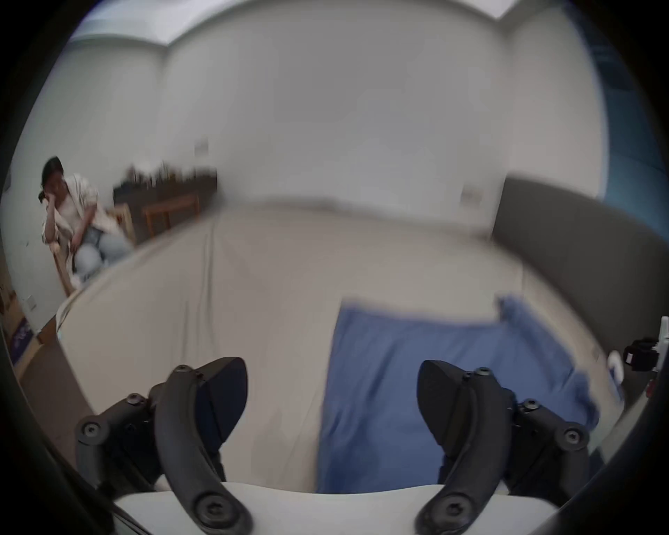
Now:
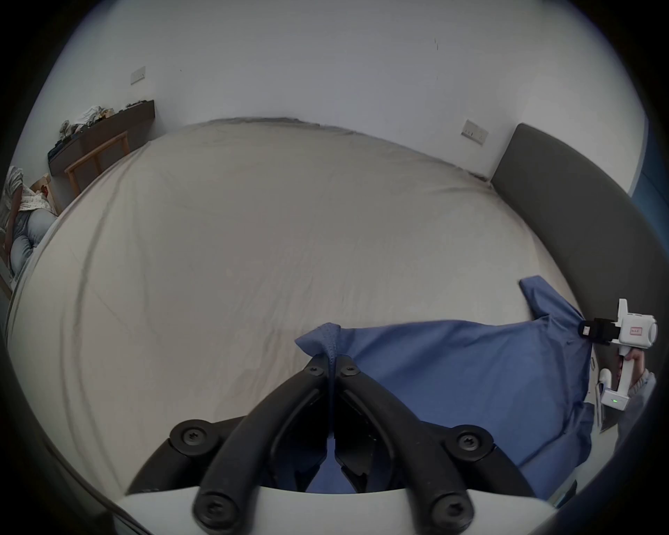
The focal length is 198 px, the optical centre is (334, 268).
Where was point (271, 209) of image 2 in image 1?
[332, 263]
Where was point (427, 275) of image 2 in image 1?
[417, 292]
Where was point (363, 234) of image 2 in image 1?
[381, 275]
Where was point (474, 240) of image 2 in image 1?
[457, 276]
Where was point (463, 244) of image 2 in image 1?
[446, 278]
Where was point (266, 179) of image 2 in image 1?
[324, 247]
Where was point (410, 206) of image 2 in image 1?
[412, 260]
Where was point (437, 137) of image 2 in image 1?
[441, 204]
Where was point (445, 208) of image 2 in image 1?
[438, 259]
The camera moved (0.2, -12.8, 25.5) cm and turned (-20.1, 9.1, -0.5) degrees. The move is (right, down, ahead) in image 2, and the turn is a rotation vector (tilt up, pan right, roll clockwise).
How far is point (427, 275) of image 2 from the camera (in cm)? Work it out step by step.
Match in image 1: (417, 292)
Lens distortion: too large to triangulate
Depth ~ 28.0 cm
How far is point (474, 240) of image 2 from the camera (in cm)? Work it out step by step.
Match in image 1: (457, 276)
Lens distortion: too large to triangulate
Depth ~ 38.8 cm
